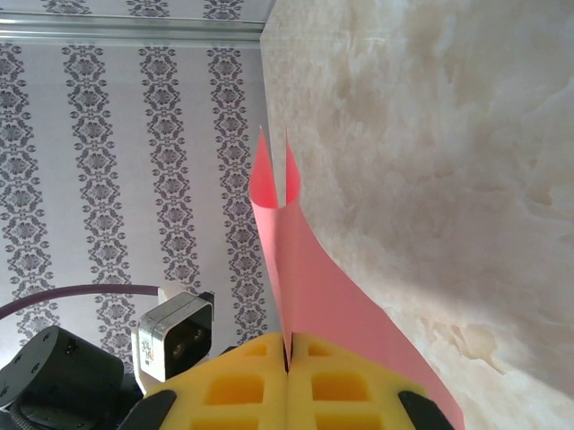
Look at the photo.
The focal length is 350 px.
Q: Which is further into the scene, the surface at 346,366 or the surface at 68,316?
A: The surface at 68,316 is more distant.
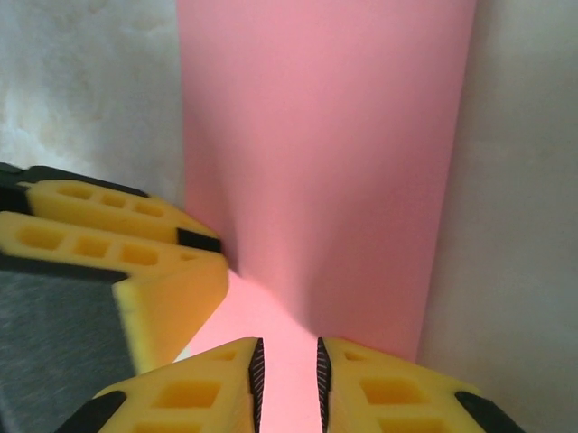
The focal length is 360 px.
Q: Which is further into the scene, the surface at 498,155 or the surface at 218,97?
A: The surface at 218,97 is more distant.
